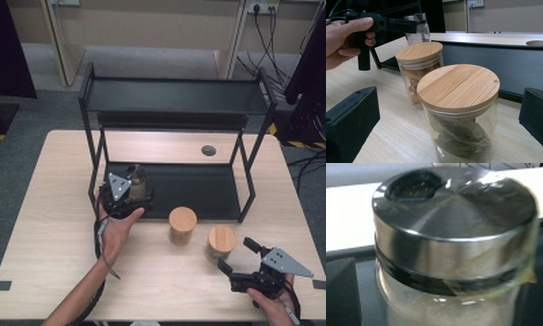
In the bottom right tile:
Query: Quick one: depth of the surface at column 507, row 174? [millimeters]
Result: I'd estimate 481 millimeters.
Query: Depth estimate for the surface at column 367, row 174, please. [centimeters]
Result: Estimated at 219.7 centimeters.
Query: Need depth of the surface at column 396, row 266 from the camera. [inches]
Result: The surface at column 396, row 266 sits about 3.8 inches away.
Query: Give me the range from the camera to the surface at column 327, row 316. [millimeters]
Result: The surface at column 327, row 316 sits about 81 millimeters away.
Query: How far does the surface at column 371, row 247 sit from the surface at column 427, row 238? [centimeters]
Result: 21.4 centimeters or so.
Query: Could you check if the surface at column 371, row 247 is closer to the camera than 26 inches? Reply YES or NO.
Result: YES
